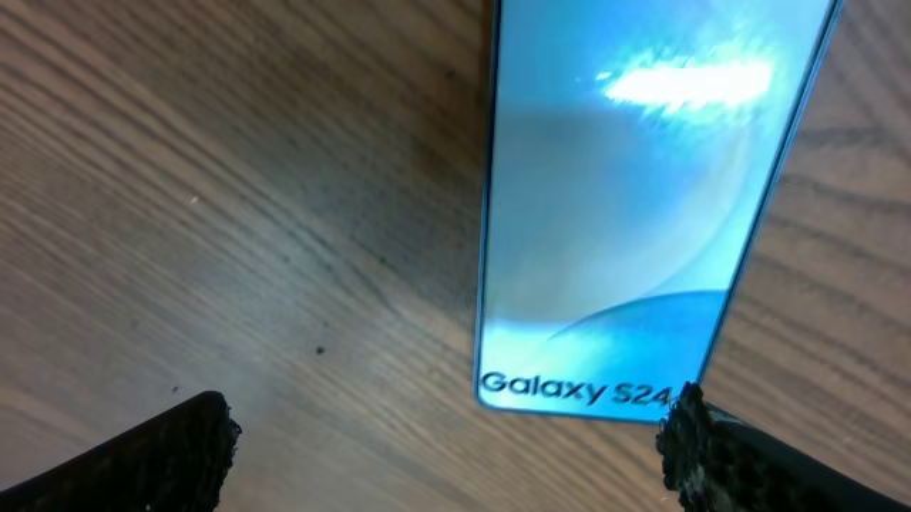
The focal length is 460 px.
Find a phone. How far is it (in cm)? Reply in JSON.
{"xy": [649, 91], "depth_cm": 11.2}
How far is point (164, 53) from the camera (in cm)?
12.7
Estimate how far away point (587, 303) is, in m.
0.142
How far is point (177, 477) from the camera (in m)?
0.080
